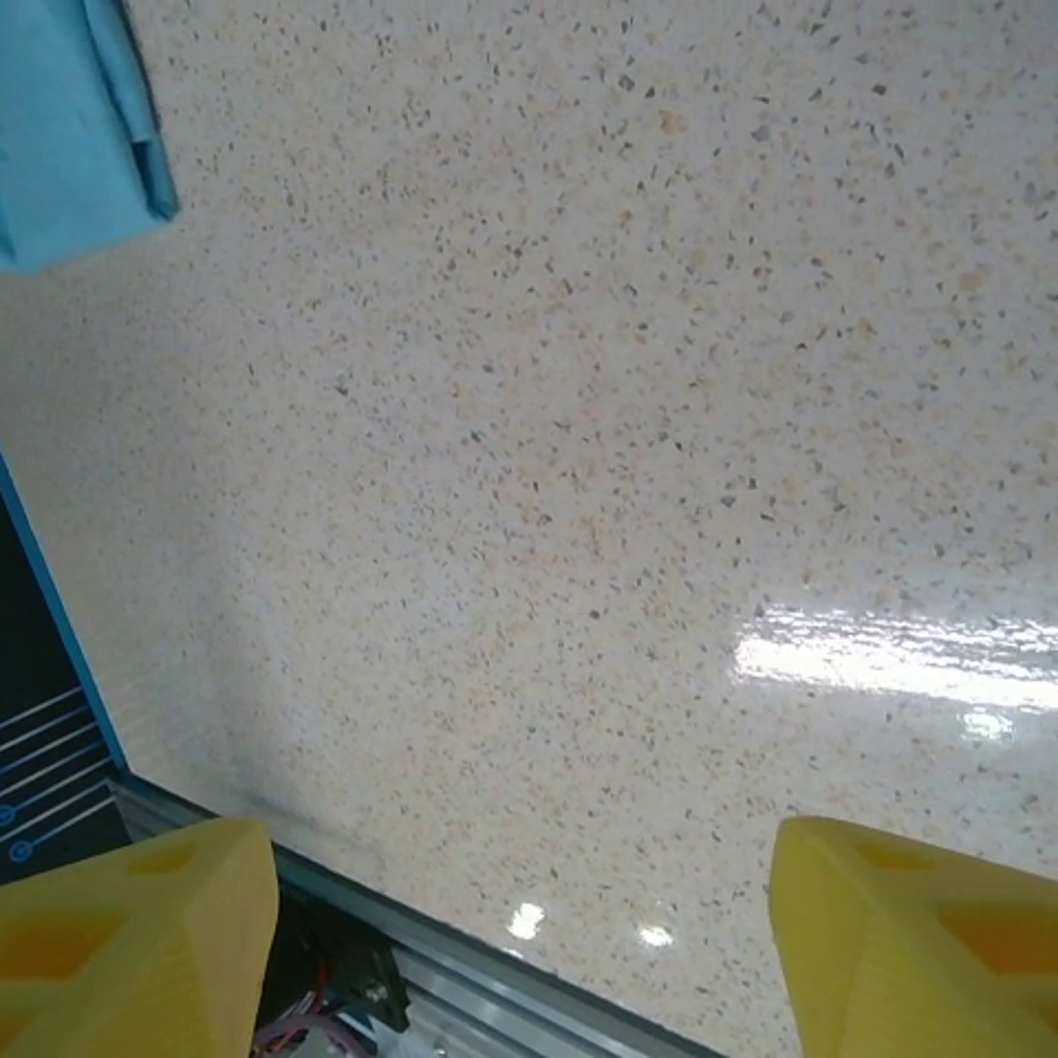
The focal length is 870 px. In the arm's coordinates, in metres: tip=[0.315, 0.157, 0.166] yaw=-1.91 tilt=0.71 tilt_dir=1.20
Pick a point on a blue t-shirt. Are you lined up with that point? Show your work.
Blue t-shirt: pixel (20, 111)
Spot straight below the gripper: (957, 466)
Gap right in the image: about -0.407 m
Gap up in the image: about 0.086 m
Image right, in the arm's axes = (cos(yaw), sin(yaw)) = (cos(-1.91), sin(-1.91)) = (-0.333, -0.943)
Image up, in the arm's axes = (-sin(yaw), cos(yaw)) = (0.943, -0.333)
Move = gap right * image right + gap up * image up = -0.407 * (-0.333, -0.943) + 0.086 * (0.943, -0.333) = (0.217, 0.355) m
New position = tip + move = (0.315, 0.157) + (0.217, 0.355) = (0.532, 0.512) m
Length of the move = sqrt(0.217^2 + 0.355^2) = 0.416 m
Lined up (within 0.02 m)? 0.416 >= 0.02, so no
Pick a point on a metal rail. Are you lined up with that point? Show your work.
Metal rail: pixel (461, 970)
Spot straight below the gripper: (957, 466)
Gap right in the image: about -0.184 m
Gap up in the image: about -0.329 m
Image right, in the arm's axes = (cos(yaw), sin(yaw)) = (cos(-1.91), sin(-1.91)) = (-0.333, -0.943)
Image up, in the arm's axes = (-sin(yaw), cos(yaw)) = (0.943, -0.333)
Move = gap right * image right + gap up * image up = -0.184 * (-0.333, -0.943) + (-0.329) * (0.943, -0.333) = (-0.249, 0.283) m
New position = tip + move = (0.315, 0.157) + (-0.249, 0.283) = (0.066, 0.440) m
Length of the move = sqrt((-0.249)^2 + 0.283^2) = 0.377 m
Lined up (within 0.02 m)? 0.377 >= 0.02, so no
